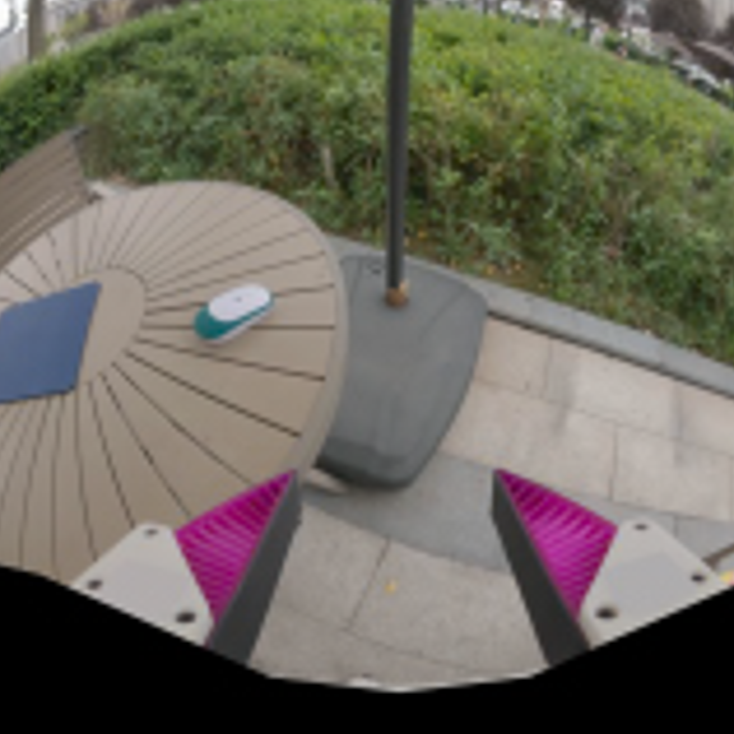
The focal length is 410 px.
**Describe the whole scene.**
A round slatted table stands outdoors on stone paving, holding a flat blue item and a small white and teal object that looks like a computer mouse. Next to it, a dark pole rises from a heavy grey base, with a slatted seat at the left and green hedges behind. Two gripper fingers with magenta inner surfaces show at the bottom.

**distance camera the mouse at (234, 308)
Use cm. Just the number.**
45.9

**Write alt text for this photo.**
A gripper with pink-lined fingers reaches toward an outdoor slatted table with a few items on it.

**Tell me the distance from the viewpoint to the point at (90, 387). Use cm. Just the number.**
41.9

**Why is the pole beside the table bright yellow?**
The pole isn't yellow; it is dark grey or black.

